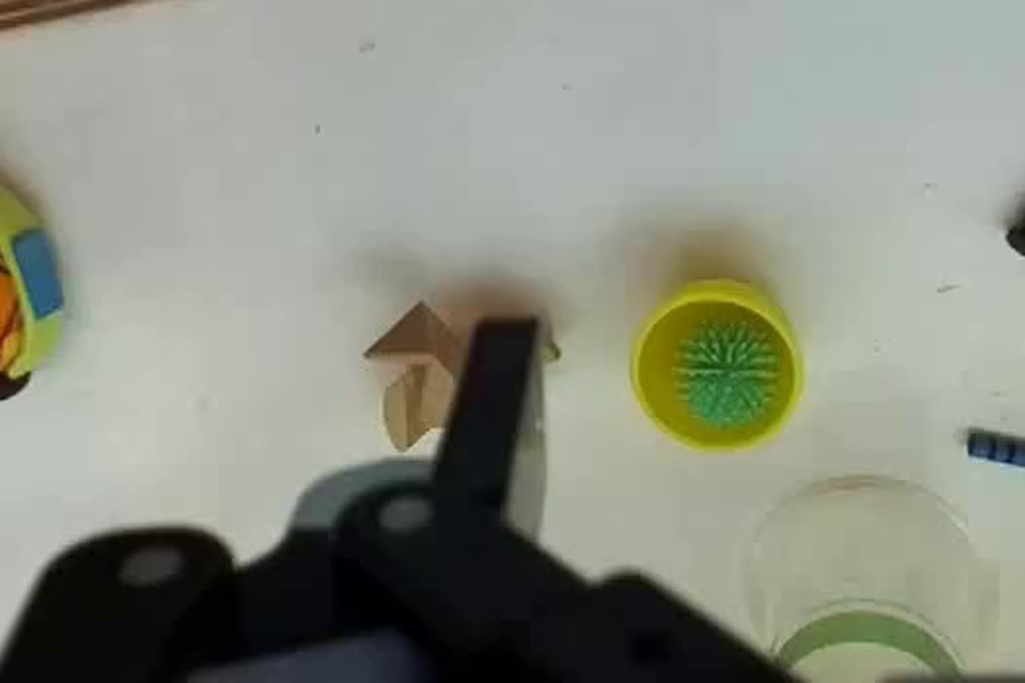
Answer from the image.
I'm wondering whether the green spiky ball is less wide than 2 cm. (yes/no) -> No
